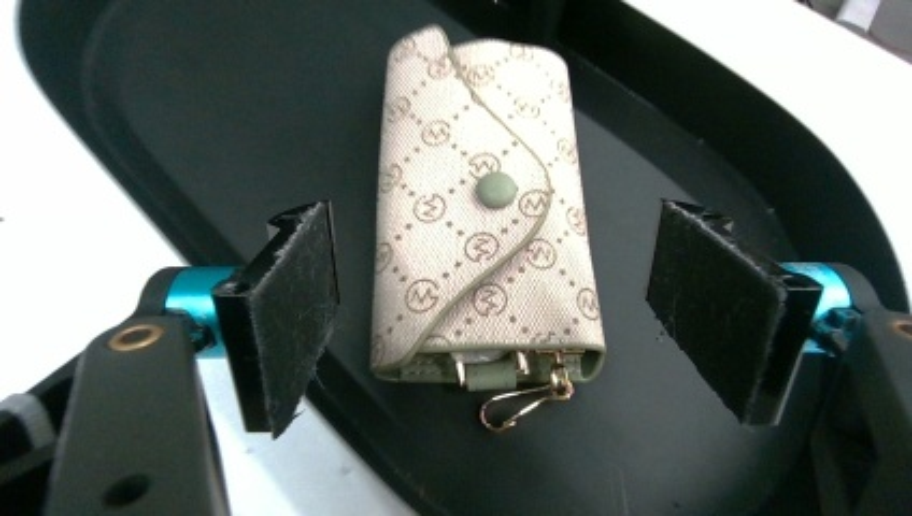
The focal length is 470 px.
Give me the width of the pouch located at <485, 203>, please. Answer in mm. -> 57
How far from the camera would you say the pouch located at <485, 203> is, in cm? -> 11.9
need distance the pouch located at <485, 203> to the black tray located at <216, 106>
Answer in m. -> 0.116
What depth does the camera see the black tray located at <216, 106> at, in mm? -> 170
